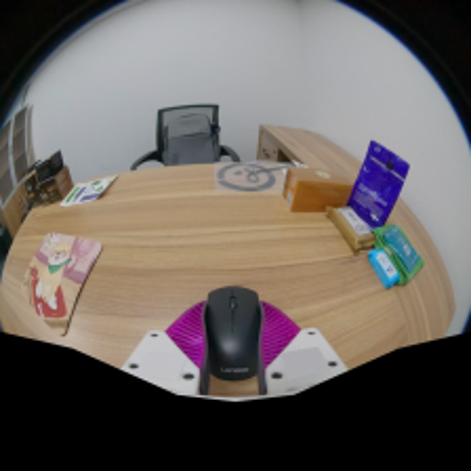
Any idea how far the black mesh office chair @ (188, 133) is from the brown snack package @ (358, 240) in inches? 41.0
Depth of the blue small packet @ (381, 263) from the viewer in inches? 10.3
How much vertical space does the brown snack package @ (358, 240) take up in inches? 1.3
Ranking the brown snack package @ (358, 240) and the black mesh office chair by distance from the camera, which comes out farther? black mesh office chair
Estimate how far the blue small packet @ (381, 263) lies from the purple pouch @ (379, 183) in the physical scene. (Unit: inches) 7.4
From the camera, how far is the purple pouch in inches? 12.4
